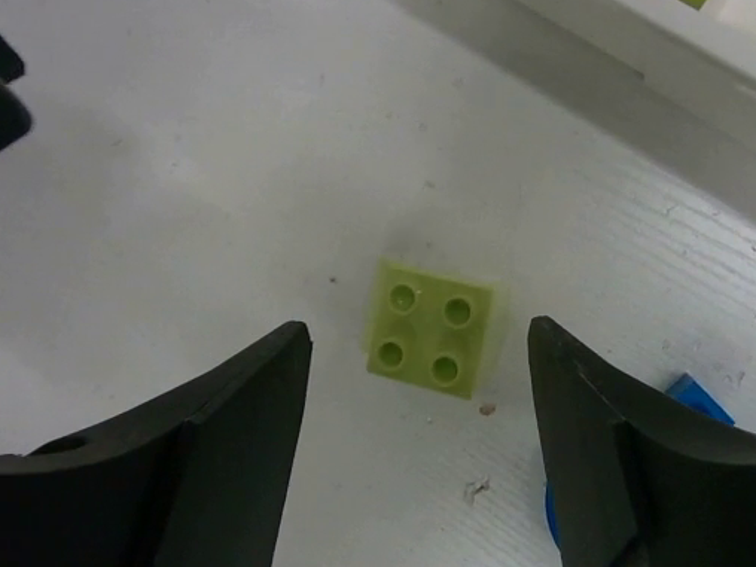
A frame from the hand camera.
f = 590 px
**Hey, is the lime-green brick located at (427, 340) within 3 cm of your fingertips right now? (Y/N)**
Y

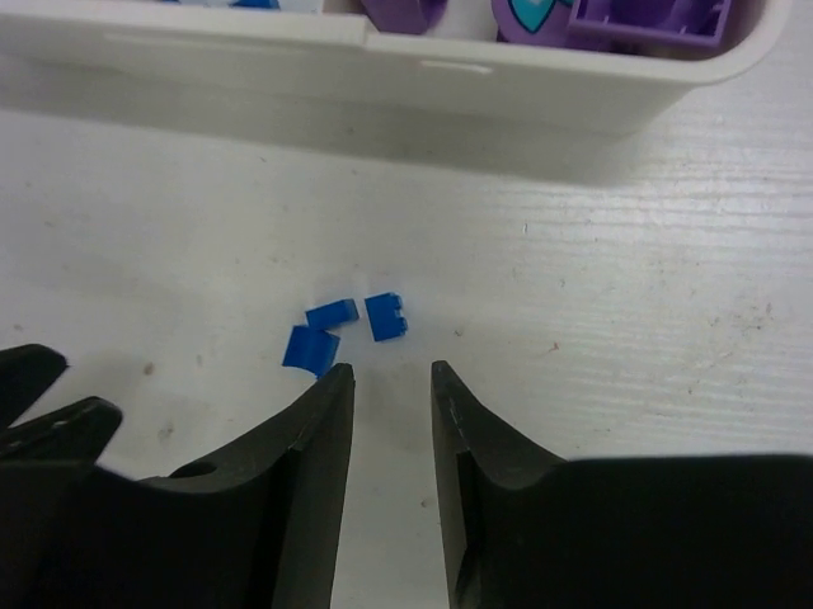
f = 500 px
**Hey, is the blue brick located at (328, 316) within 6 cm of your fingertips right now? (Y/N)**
Y

